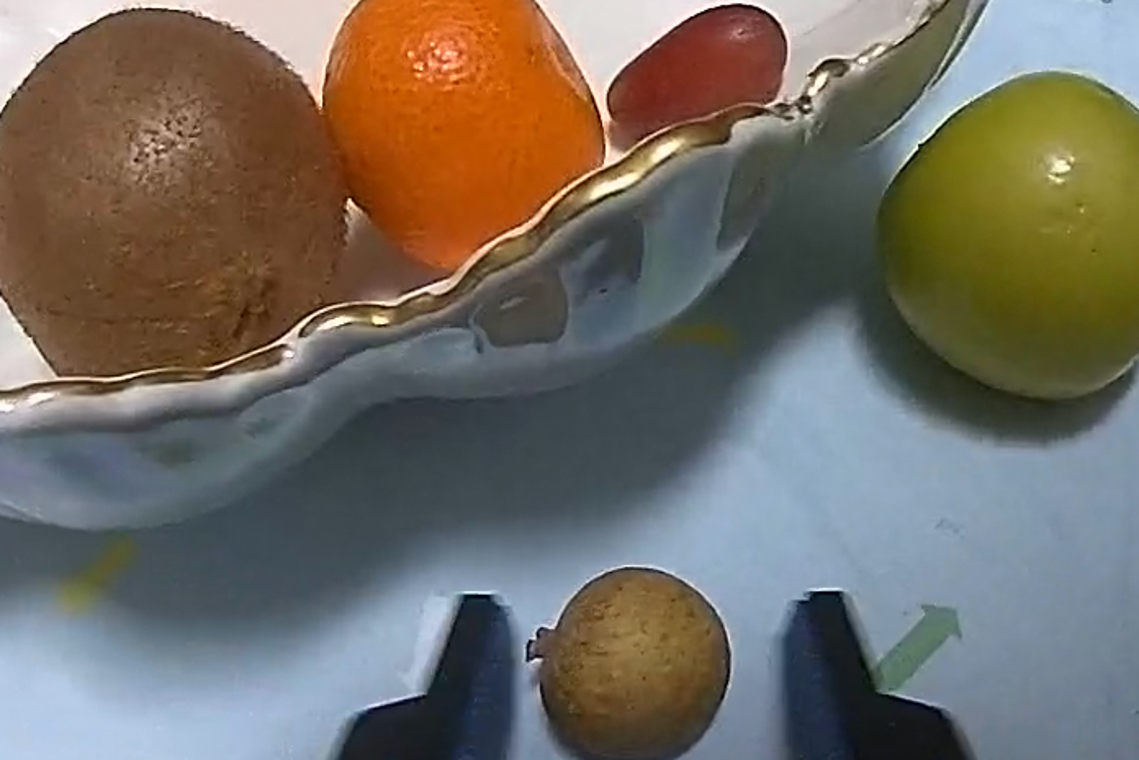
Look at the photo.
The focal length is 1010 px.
Question: Sweeping the gripper from the image's right edge toward its left edge, which object does it meet first, the kiwi or the green apple?
Answer: the green apple

Question: Pushing the green apple from its left side in the image, would it travel toward the middle or the edge of the photo?
Answer: the edge

